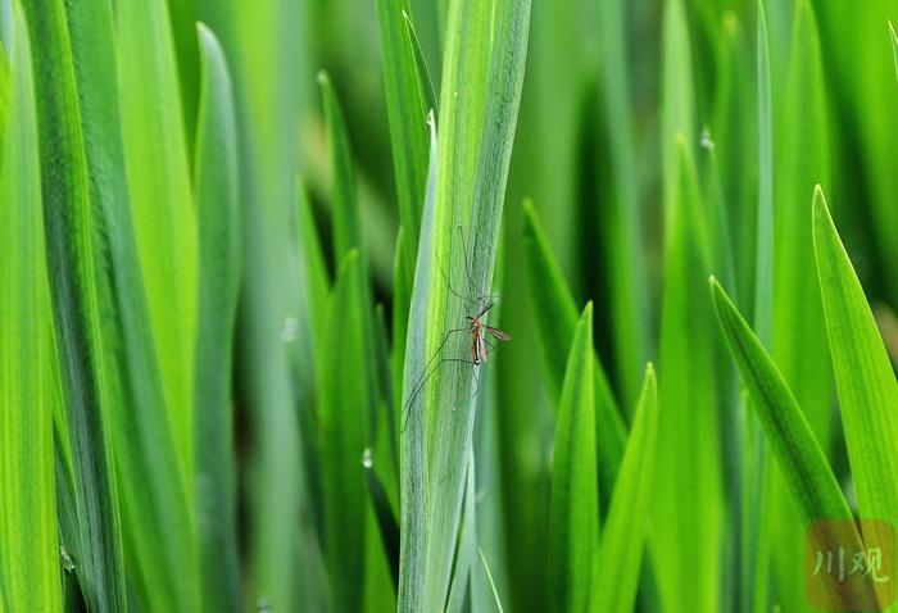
> Of the curved grass blade at (784, 428) and the wide green leaf at (562, 337), which sits deeper in the scene? Answer in a sentence.
I think the wide green leaf.
> Is the distance from the camera to the crane fly at (470, 328) greater than the distance to the green grass blade at (797, 272)?
No
> Estimate depth: the point at (580, 282). (Unit: metres) Tell me briefly.
Maybe 0.504 meters.
> 0.2 meters: is the point at (371, 407) farther than that from the camera?
Yes
> Say the depth of the point at (164, 77). (Unit: metres) Tell me briefly.
Depth: 0.372 meters.
> Please tell me the depth of the point at (182, 300) as seen from the camera. (Unit: metres) Tell me briefly.
0.387 meters or so.
> Estimate the true distance between the point at (182, 300) and the green grass blade at (797, 272). (Unit: metres) Tell me briefly.
0.160 meters
